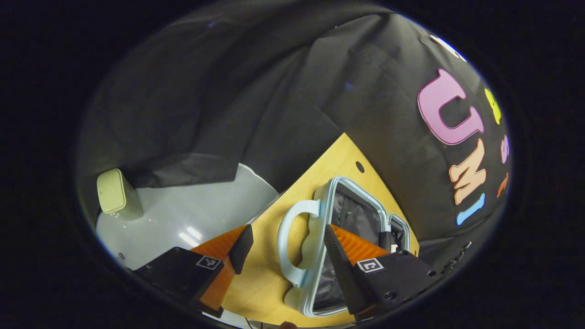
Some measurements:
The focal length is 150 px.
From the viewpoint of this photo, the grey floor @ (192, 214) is 64.9 cm away.
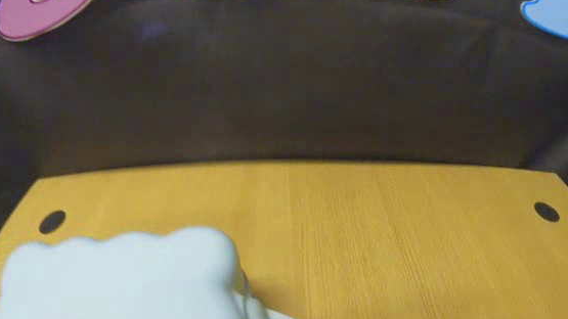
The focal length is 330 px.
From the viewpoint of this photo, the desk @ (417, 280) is 33.9 cm away.
